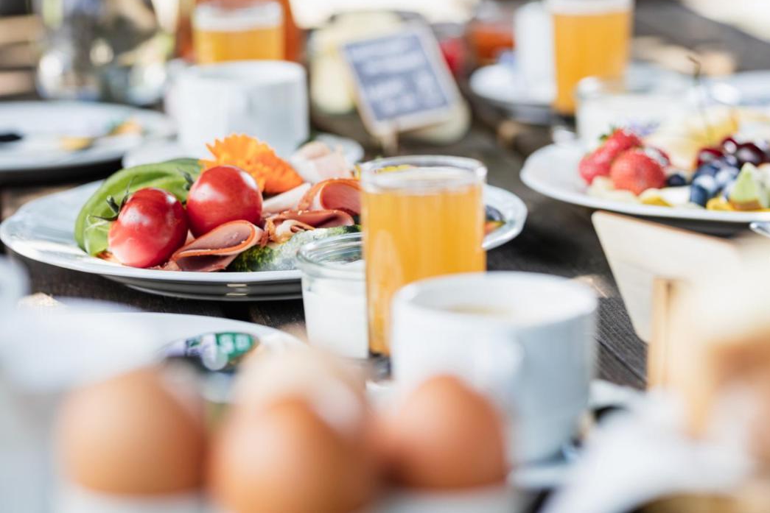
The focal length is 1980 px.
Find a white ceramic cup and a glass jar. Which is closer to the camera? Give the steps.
White ceramic cup: pixel (504, 348), depth ≈ 80.4 cm
Glass jar: pixel (96, 9), depth ≈ 176.5 cm
Comparison: 80.4 < 176.5
Closer: white ceramic cup
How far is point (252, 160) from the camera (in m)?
1.190
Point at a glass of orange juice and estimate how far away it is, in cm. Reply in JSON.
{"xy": [417, 227], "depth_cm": 95.8}
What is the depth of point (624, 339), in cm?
101.9
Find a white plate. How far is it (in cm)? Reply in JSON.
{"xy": [573, 189], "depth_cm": 133.4}
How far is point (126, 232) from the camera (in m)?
1.106
